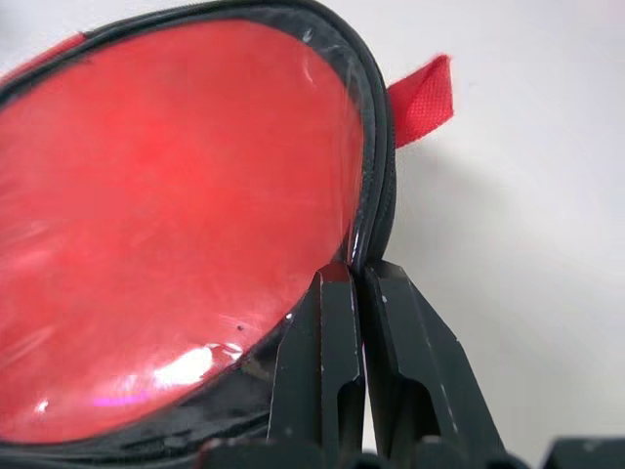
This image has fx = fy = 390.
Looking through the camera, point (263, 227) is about 127 millimeters away.
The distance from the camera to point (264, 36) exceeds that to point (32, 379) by 31 millimeters.
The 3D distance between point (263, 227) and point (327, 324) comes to 62 millimeters.
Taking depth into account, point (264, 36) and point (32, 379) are 153 millimeters apart.
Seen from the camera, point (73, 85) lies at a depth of 185 millimeters.
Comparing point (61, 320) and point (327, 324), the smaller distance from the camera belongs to point (327, 324).
